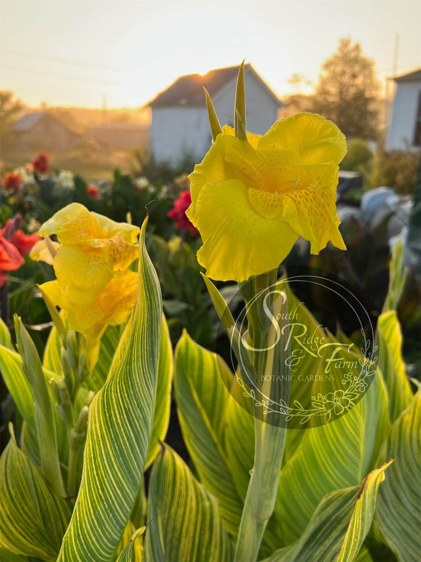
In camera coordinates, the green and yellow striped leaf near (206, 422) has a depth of 0.694 meters.
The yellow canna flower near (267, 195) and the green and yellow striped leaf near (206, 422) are 0.348 meters apart.
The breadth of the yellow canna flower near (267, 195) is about 0.122 meters.
